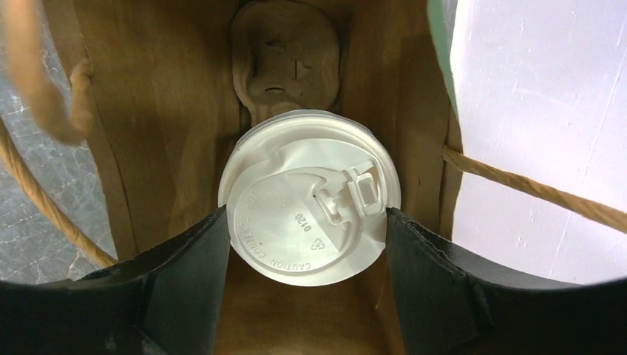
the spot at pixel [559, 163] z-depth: 52.3 centimeters
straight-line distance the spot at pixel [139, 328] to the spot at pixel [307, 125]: 9.5 centimeters
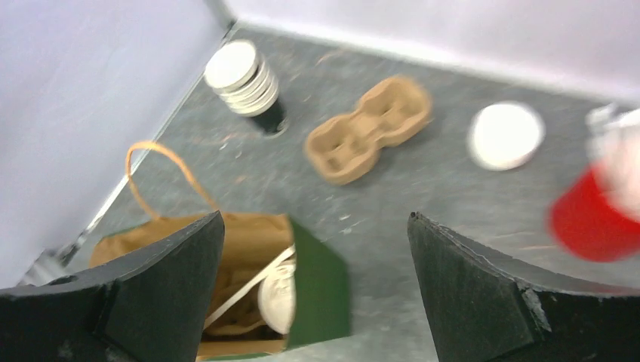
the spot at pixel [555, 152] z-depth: 51.0 centimeters
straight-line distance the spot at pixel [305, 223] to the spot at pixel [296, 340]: 31.4 centimeters
